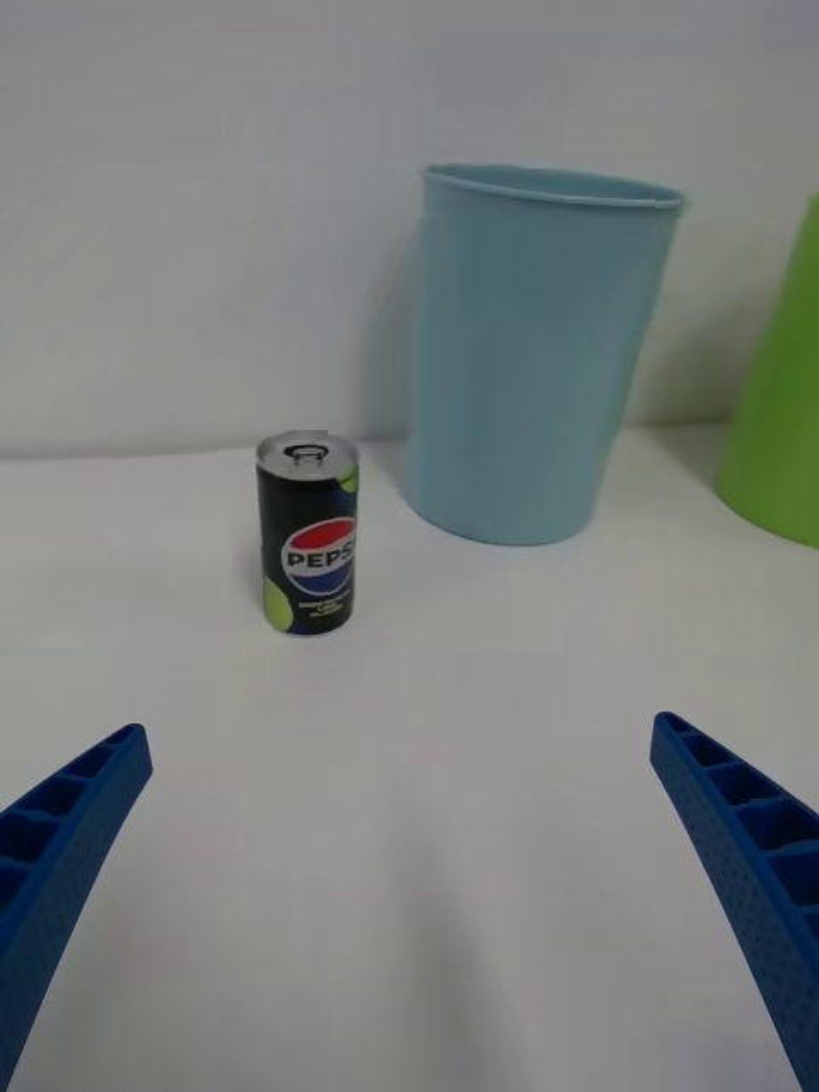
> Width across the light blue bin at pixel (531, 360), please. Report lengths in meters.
0.145 m.
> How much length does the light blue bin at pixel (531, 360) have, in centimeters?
26.5 cm.
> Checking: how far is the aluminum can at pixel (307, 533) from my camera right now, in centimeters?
33.7 cm.
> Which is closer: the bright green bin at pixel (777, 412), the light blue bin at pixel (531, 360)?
The light blue bin.
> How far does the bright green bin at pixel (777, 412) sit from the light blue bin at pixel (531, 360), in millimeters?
218 mm.
